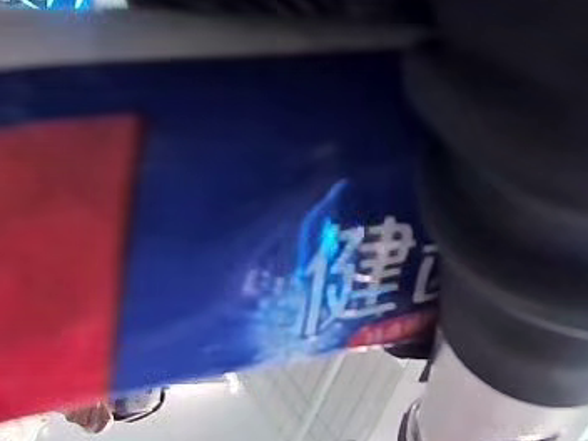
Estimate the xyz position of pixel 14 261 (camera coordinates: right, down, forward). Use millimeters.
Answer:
(-35, 6, 73)

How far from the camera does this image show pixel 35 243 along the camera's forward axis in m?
0.072

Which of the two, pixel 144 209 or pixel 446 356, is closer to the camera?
pixel 144 209

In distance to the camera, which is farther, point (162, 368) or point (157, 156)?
point (162, 368)

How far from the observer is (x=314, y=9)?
67 millimetres

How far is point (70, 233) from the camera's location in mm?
72

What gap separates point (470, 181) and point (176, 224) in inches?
1.57

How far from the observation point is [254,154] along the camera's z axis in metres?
0.071

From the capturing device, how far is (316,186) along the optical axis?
75mm

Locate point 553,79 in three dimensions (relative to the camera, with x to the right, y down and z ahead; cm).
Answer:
(3.2, -1.7, 5.9)

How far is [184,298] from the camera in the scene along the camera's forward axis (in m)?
0.084

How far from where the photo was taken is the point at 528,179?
6.0cm

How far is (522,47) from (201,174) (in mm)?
43

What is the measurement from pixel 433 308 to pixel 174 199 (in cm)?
5.0

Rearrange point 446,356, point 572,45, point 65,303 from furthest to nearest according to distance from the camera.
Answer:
point 446,356 → point 65,303 → point 572,45

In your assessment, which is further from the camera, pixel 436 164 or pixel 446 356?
pixel 446 356

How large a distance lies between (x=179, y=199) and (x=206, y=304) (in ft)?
0.072

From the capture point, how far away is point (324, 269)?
8.4 cm

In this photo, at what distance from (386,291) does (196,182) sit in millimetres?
38

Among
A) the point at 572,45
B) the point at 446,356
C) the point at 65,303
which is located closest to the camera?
the point at 572,45

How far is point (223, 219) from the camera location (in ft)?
0.241

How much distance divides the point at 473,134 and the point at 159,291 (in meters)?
0.051

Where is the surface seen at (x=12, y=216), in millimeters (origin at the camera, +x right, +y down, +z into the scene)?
(-33, 0, 70)
